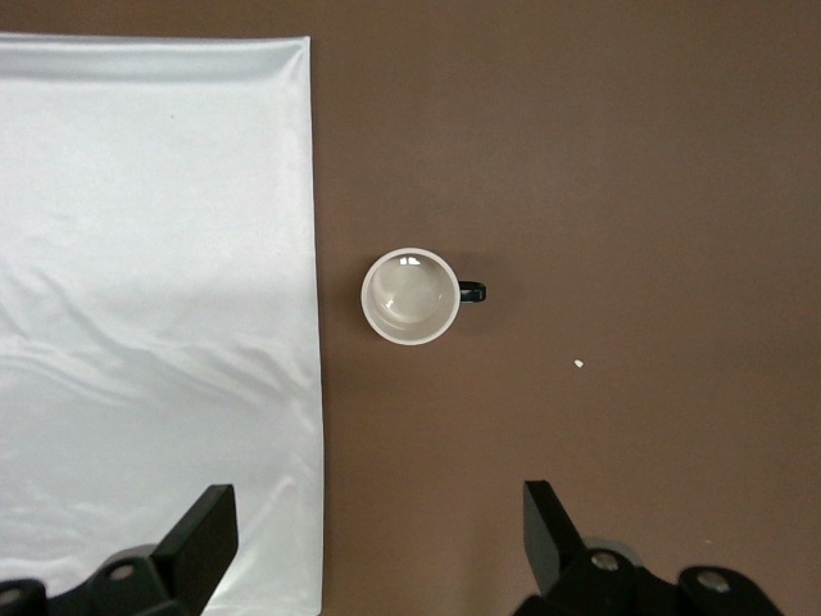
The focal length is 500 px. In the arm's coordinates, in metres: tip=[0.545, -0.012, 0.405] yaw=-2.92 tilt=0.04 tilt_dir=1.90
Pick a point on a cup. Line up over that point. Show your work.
Cup: at (414, 294)
Spot straight below the gripper: (399, 308)
Error right in the image: about 0.018 m
Error up in the image: about 0.015 m
Image right, in the arm's axes = (cos(yaw), sin(yaw)) = (cos(-2.92), sin(-2.92)) = (-0.976, -0.220)
Image up, in the arm's axes = (-sin(yaw), cos(yaw)) = (0.220, -0.976)
Move = error right * image right + error up * image up = 0.018 * (-0.976, -0.220) + 0.015 * (0.220, -0.976) = (-0.014, -0.019) m
Target = tip + move = (0.545, -0.012) + (-0.014, -0.019) = (0.531, -0.031) m
Distance to move = sqrt((-0.014)^2 + (-0.019)^2) = 0.024 m
Already lined up (within 0.02 m)? 0.024 >= 0.02, so no
